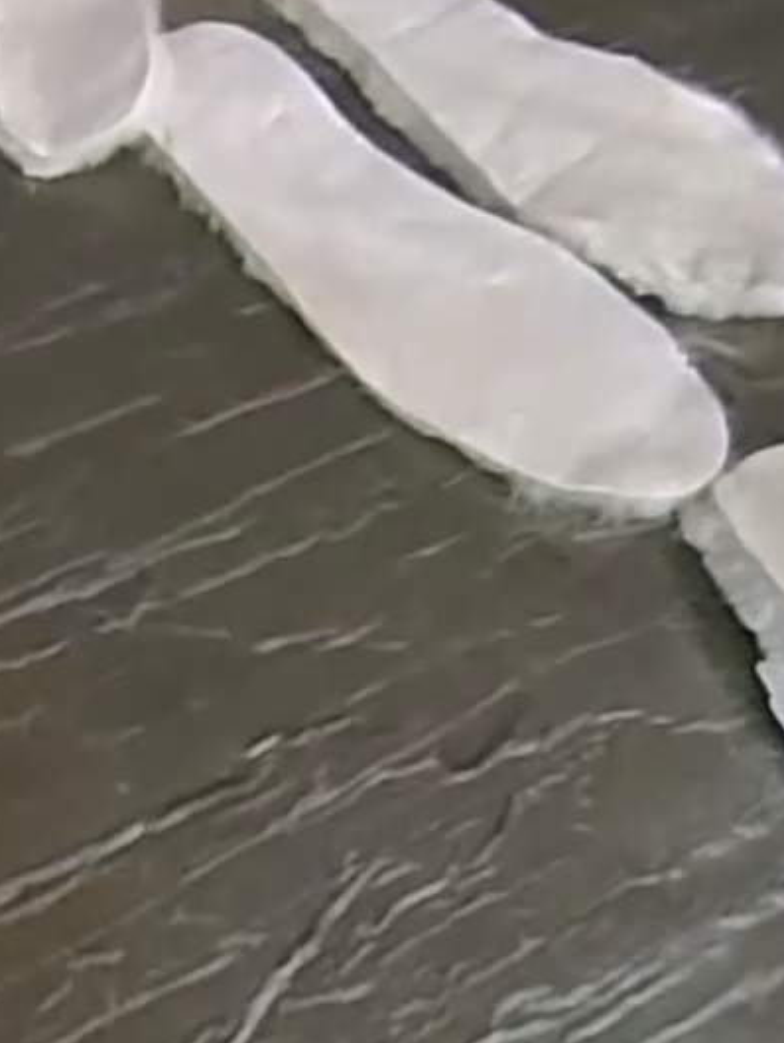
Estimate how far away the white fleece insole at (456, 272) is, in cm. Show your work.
Endpoints: (149, 96), (707, 488)
True span ≈ 24.7 cm
Apparent span = sqrt((707 - 149)^2 + (488 - 96)^2) = 682 px
Focal length ≈ 1530 px
Distance = focal length * true span / apparent span = 1530 * 24.7 / 682 = 55.4 cm
